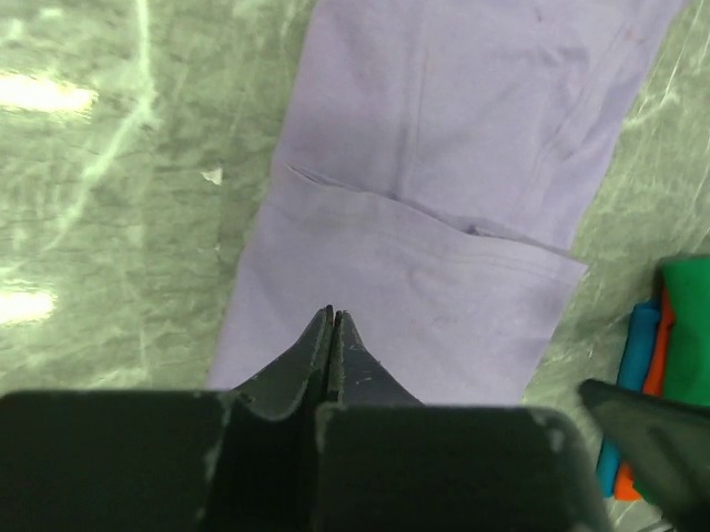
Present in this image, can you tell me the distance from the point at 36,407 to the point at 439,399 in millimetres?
319

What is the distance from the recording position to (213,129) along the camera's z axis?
0.208 m

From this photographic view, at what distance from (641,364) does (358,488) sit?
1.575ft

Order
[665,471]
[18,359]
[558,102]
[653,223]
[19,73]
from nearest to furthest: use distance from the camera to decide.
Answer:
1. [19,73]
2. [18,359]
3. [665,471]
4. [558,102]
5. [653,223]

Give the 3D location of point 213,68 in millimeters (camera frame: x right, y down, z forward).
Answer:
(-65, -94, 201)

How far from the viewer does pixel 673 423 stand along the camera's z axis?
0.724ft

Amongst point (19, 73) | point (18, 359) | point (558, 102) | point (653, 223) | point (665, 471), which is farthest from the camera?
point (653, 223)

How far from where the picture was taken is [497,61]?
0.875 ft

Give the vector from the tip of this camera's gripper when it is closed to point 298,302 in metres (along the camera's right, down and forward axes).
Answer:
(-0.026, 0.002, 0.105)

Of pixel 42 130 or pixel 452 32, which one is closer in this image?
pixel 42 130

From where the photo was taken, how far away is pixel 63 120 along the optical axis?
182mm

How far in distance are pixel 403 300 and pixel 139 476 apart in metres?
0.261

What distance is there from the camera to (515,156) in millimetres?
294

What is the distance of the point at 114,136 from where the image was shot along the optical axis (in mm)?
192

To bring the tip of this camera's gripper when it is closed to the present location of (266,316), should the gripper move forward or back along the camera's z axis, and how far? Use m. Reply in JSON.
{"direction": "forward", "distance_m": 0.098}

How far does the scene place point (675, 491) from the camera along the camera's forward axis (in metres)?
0.217

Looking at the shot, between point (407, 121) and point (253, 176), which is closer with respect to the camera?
point (253, 176)

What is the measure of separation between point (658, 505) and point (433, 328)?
153mm

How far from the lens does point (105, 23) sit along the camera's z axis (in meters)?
0.179

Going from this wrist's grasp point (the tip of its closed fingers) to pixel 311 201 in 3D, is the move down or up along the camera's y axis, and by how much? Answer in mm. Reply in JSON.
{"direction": "up", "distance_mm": 55}

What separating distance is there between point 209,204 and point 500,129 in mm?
190

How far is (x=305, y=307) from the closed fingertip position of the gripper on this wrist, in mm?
110

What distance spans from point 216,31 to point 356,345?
167 mm

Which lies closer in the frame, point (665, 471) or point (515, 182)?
point (665, 471)

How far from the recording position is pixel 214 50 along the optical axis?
0.199 m

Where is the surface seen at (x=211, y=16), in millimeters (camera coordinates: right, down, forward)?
(-64, -115, 195)

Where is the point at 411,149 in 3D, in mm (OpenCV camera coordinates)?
(34, -71, 258)
